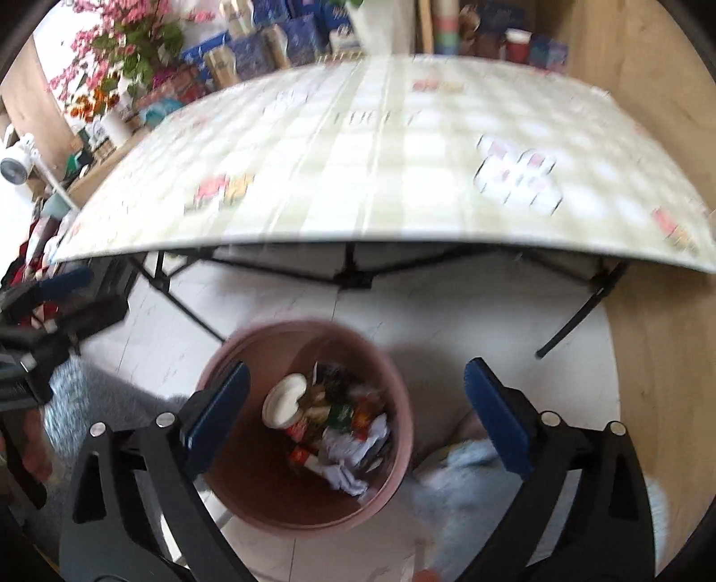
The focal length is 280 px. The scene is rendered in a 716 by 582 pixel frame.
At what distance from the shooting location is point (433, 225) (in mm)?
162

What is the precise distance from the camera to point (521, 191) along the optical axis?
0.169 m

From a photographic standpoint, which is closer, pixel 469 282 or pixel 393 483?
pixel 393 483

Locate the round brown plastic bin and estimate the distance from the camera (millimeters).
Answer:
(398, 452), 227 millimeters

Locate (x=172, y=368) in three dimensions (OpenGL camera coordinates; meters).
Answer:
(-0.577, -0.253, -0.685)

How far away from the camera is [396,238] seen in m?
0.162

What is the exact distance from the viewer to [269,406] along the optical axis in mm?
392

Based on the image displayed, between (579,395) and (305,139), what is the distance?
2.487 feet

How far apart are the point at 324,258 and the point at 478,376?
72.5 centimetres

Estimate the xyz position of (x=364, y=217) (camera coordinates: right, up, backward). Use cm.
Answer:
(0.4, 4.5, -17.4)

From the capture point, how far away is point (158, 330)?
76.4 cm

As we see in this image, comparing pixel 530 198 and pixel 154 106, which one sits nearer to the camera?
pixel 530 198

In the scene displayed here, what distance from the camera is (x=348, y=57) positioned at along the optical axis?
23.57 inches

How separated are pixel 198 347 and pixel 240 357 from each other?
0.510 metres

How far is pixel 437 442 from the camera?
505mm

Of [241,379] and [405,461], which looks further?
[405,461]

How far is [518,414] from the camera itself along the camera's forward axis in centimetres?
7.1

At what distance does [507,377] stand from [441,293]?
270 mm
